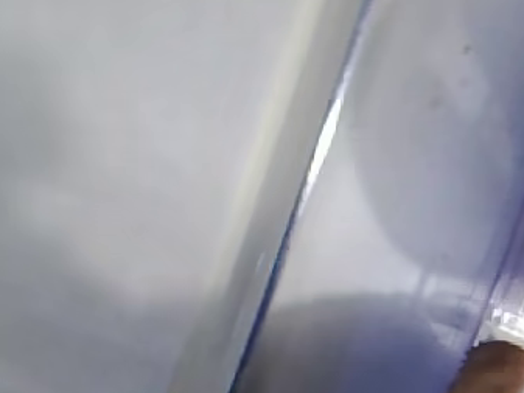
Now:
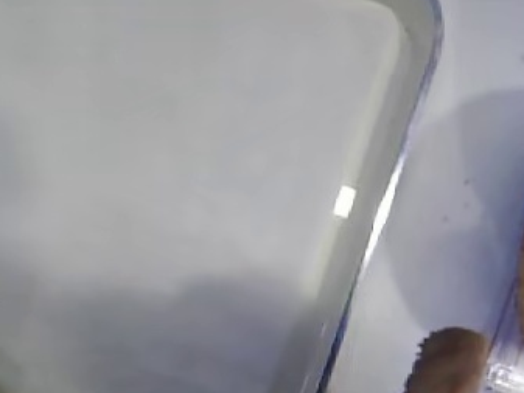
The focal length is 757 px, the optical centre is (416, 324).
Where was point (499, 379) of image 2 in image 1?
[505, 326]
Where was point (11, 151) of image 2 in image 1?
out of view
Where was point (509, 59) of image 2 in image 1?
out of view
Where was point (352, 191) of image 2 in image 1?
[303, 62]
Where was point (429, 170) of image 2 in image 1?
[413, 33]
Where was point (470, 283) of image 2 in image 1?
[468, 195]
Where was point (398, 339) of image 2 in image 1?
[369, 272]
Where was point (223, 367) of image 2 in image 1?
[126, 308]
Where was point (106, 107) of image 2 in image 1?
out of view
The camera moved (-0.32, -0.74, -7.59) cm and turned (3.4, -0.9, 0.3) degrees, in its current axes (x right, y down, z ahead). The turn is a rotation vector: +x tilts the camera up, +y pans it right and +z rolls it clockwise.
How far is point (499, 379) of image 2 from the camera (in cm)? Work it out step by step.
Match in image 1: (505, 326)
Lens distortion: small
Corrected for the turn = (505, 326) rotated by (-3.4, 0.9, -0.3) degrees = (517, 371)
Parallax in x = 517 − 499 = 18 px
Pixels from centre = 517 − 416 = 101 px
Depth = (focal length × move right − pixels from centre × move ahead) / parallax = (757 × (-0.32) − 101 × (-7.59)) / 18 = (-242.24 − (-766.59)) / 18 = 524.35 / 18 = 29.1 cm
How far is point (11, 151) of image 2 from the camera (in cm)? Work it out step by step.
Match in image 1: out of view, so can't triangulate
Depth by eye ≈ 27.9 cm
